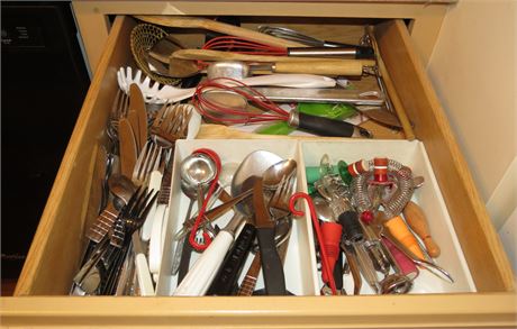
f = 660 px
Input: Guess how far the butter knife near [268, 245] is from the lens.
Output: 77.0 centimeters.
Input: Guess how far the large metal spoon near [227, 234] is from the lens.
Output: 77.3 centimeters.
Input: Guess how far the red-handled whisk near [264, 104] is from the lens.
Output: 93.0 centimeters.
Input: Guess how far the wooden handled utensil near [255, 58] is from the lens.
Output: 95.8 centimeters.
Input: Guess how far the metal ladle is from the lens.
Output: 86.0 centimeters.
